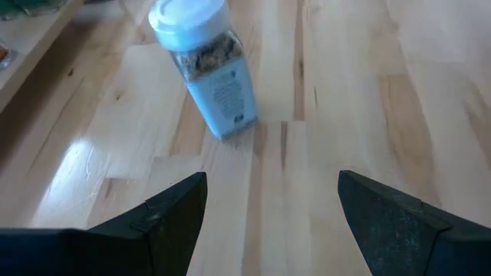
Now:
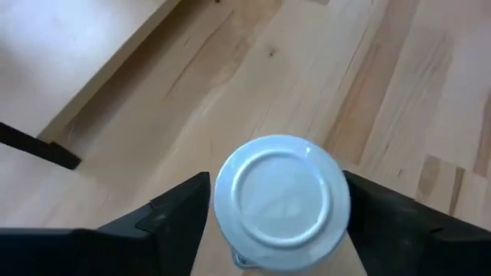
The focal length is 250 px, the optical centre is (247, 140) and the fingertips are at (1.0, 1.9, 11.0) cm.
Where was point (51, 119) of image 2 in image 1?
out of view
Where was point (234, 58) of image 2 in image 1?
[87, 113]
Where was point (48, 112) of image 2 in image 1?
out of view
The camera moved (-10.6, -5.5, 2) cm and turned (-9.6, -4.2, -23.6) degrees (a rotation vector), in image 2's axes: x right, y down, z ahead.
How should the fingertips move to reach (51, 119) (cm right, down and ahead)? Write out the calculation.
Match in image 1: out of view, so can't triangulate
Depth by eye ≈ 17.1 cm
Right of the camera ≈ -13.6 cm
Down from the camera ≈ -1.5 cm
From the fingertips = (right, down, depth) - fingertips = (-13.6, -1.5, 17.1) - (1.0, 1.9, 11.0) = (-14.6, -3.4, 6.1) cm
Between the fingers? no
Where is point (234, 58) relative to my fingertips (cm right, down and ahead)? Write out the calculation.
Match in image 1: (87, 113)
Lens distortion: small
Without the rotation = (87, 113) rotated by (9.6, 4.2, 23.6) degrees = (136, 13)
Disparity in x = 136 - 234 = -98 px
Pixels from centre = 136 - 247 = -111 px
Depth = (focal length · move right - pixels from centre · move ahead) / disparity = (250 · (-10.6) - (-111) · 2) / (-98) = (-2650 - (-222)) / (-98) = -2428 / (-98) = 24.8 cm
Right of the camera = (x - centre x) · depth / focal length = (234 - 247) · 24.8 / 250 = -1.3 cm
Down from the camera = (y - centre y) · depth / focal length = (58 - 140) · 24.8 / 250 = -8.1 cm
From the fingertips = (right, down, depth) - fingertips = (-1.3, -8.1, 24.8) - (1.0, 1.9, 11.0) = (-2.3, -10.0, 13.8) cm
Between the fingers? no
